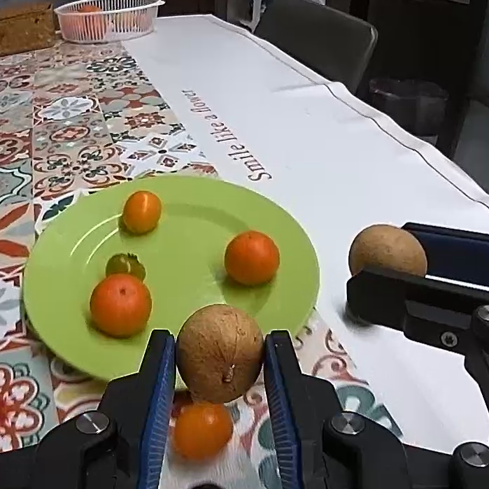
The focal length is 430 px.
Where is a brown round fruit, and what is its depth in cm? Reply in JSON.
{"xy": [221, 362], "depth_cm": 11.4}
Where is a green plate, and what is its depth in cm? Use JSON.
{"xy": [280, 290], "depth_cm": 30.2}
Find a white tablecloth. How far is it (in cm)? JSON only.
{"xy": [364, 122], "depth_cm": 57.1}
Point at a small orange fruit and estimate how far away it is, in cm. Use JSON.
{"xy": [201, 430], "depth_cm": 20.8}
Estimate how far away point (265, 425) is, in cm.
23.6
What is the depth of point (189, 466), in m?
0.21
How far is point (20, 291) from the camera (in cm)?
31.2
